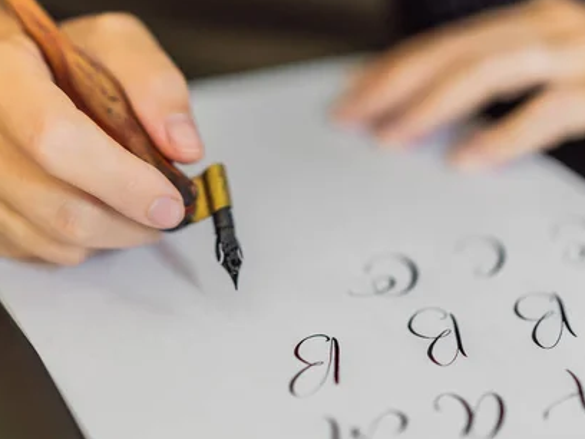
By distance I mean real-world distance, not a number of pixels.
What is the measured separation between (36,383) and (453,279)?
0.56 ft

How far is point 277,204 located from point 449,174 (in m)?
0.10

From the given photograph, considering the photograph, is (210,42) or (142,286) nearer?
(142,286)

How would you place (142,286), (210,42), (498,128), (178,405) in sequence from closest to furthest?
(178,405) < (142,286) < (498,128) < (210,42)

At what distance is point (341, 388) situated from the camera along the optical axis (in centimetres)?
33

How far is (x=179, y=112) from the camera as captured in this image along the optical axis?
1.29ft

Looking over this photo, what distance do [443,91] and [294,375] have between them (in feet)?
0.79

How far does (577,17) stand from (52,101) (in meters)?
0.34

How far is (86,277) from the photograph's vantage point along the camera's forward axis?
0.40 m

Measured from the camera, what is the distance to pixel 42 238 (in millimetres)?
392

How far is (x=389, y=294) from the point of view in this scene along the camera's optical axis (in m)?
0.39

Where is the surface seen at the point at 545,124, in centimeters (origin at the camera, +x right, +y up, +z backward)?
(13, 5, -50)

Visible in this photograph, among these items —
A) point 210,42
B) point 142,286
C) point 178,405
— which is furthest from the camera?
point 210,42

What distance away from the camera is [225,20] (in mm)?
707

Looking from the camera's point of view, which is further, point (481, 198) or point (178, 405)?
point (481, 198)

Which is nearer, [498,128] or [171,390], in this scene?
[171,390]

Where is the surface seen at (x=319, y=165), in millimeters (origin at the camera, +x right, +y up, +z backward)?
(14, 28, -498)

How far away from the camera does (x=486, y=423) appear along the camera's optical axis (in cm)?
32

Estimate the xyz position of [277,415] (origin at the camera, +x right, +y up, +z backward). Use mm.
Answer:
(-5, -66, -323)

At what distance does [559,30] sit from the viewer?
0.55 metres

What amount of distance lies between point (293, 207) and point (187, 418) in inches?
6.1

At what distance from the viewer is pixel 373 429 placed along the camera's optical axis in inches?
12.4

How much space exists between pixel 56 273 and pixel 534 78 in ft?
0.93
